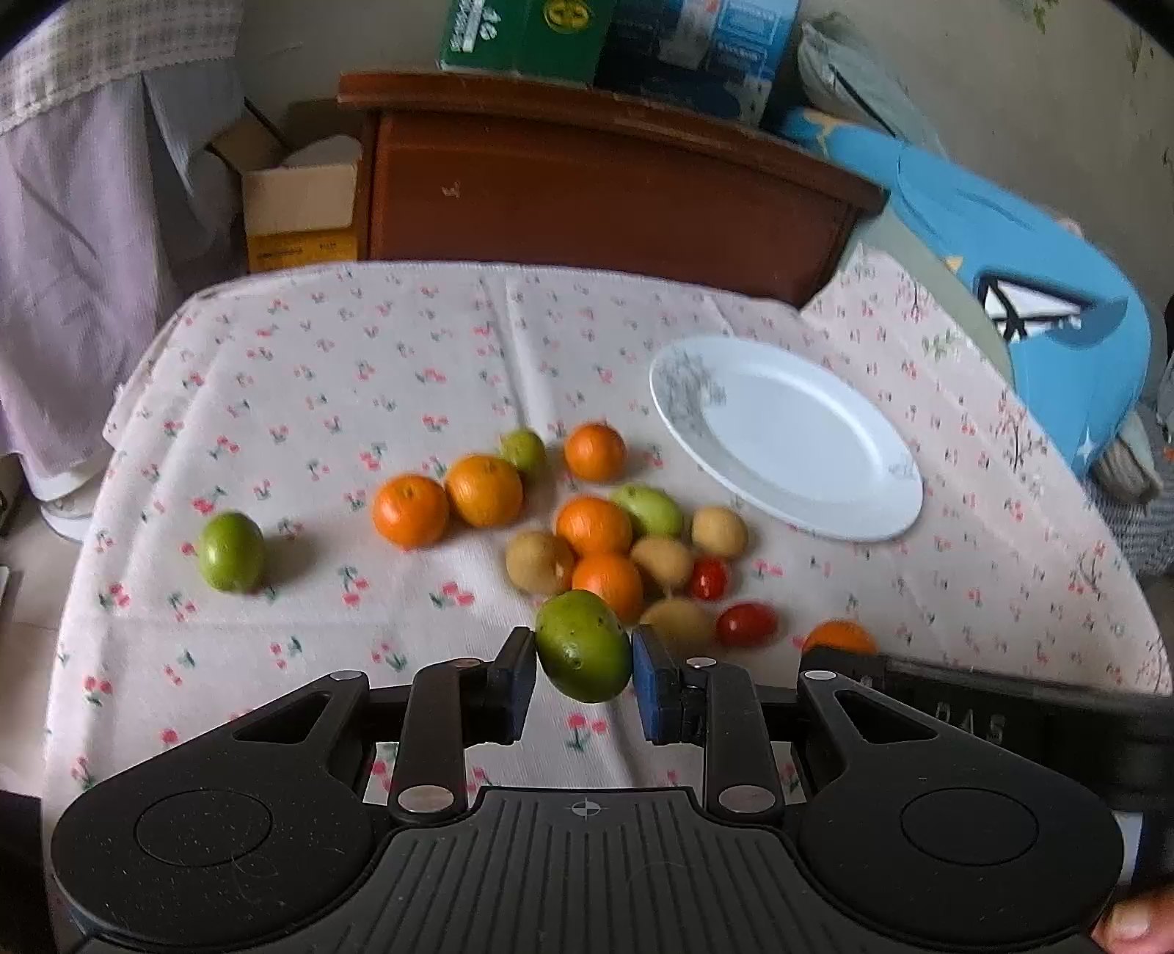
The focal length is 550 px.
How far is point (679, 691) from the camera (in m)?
0.10
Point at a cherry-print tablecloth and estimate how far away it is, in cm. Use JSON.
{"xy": [330, 382], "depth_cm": 29.5}
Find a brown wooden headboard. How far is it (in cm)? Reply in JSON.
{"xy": [602, 191], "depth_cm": 40.0}
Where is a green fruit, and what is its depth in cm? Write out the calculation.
Location: (582, 646)
Endpoints: (563, 593), (604, 701)
Apparent span = sqrt((604 - 563)^2 + (701 - 593)^2) = 116 px
Physical span ≈ 3.1 cm
Depth = focal length * physical span / apparent span = 550 * 3.1 / 116 = 14.7 cm
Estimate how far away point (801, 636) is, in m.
0.24
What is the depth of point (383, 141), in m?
0.33
